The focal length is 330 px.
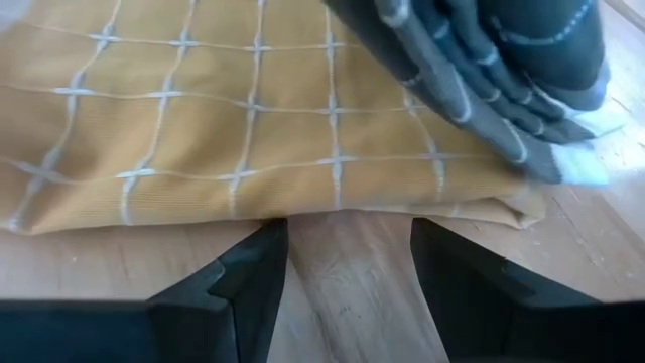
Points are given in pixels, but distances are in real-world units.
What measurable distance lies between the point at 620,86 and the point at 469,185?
5.11 inches

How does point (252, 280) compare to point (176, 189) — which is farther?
point (176, 189)

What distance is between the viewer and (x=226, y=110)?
4.75 inches

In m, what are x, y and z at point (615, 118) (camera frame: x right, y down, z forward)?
(0.140, -0.031, 0.155)

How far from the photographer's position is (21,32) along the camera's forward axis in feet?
0.419

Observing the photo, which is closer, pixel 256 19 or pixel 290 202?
pixel 290 202

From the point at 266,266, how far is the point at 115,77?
99mm

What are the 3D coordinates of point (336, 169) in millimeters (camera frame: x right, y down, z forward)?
(5, -4, 111)

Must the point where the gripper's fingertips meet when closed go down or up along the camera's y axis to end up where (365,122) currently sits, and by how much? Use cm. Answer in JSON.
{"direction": "up", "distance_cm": 4.1}

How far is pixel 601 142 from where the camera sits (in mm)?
148

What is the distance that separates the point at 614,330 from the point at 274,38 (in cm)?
14.3

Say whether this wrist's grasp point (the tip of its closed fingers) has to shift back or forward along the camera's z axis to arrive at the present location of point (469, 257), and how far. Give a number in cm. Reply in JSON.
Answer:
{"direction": "back", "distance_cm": 3.3}

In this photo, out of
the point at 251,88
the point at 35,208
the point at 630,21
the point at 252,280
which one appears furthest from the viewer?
the point at 630,21

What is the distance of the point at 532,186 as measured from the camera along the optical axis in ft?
0.386

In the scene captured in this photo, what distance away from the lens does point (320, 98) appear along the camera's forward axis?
5.07 inches

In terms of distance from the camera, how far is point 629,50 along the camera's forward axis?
18.5 centimetres

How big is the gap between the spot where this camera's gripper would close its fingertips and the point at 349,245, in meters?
0.005

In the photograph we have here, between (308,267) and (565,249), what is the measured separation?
0.314ft

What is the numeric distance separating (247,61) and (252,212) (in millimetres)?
68

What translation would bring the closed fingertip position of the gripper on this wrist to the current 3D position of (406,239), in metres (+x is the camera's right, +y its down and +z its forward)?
(0.020, 0.001, 0.007)

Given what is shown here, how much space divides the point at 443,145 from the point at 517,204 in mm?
34

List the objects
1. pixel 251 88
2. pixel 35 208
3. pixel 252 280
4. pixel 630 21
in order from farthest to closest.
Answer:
1. pixel 630 21
2. pixel 251 88
3. pixel 35 208
4. pixel 252 280

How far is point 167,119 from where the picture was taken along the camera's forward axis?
0.115m

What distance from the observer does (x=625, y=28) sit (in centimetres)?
19.5

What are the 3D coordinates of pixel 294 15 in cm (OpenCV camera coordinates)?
(-1.2, -7.7, 15.1)

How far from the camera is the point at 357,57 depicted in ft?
0.457

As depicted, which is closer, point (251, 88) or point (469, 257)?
point (469, 257)
